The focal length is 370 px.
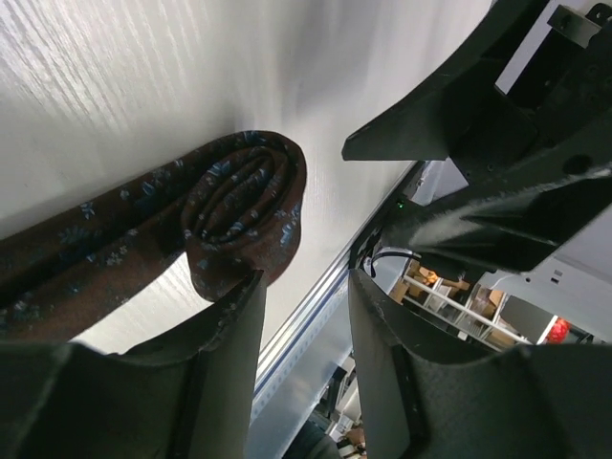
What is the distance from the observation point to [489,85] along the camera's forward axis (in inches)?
8.59

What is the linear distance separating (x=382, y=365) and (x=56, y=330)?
0.370ft

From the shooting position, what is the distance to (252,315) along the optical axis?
0.113 m

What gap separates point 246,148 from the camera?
0.168 meters

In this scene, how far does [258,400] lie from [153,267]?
31.9 cm

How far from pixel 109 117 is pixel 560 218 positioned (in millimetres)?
205

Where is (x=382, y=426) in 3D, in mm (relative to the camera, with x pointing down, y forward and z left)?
(41, 78, -15)

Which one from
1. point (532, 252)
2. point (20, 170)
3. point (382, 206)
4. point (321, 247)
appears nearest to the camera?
point (20, 170)

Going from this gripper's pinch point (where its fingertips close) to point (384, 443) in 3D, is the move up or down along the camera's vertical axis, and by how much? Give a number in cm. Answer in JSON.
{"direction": "down", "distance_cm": 2.7}

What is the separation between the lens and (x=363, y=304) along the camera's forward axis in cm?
10.6

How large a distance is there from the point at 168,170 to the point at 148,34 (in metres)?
0.050

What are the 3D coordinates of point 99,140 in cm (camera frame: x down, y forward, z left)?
(-3.1, 12.4, 7.0)

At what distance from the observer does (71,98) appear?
11.0 centimetres

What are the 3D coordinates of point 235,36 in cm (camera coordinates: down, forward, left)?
(-8.1, 15.3, 3.0)

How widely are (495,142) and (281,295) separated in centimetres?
21.1

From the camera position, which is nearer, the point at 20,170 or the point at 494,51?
the point at 20,170

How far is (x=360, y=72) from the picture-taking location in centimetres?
26.5

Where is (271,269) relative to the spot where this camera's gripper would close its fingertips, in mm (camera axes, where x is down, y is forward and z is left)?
(-2, 7, 14)

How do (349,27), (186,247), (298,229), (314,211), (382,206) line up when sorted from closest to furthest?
(186,247), (298,229), (349,27), (314,211), (382,206)

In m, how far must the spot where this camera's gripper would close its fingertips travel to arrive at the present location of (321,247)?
0.225

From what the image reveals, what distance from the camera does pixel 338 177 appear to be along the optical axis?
1.061 feet

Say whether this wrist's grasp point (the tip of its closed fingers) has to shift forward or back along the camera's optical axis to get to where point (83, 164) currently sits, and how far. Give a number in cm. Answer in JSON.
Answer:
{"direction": "back", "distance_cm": 2.6}

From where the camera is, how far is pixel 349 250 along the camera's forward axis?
0.460 meters

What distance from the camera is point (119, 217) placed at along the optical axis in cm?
13.8

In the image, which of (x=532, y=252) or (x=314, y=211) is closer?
(x=532, y=252)

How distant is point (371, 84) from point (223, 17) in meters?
0.170

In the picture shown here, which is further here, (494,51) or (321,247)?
(321,247)
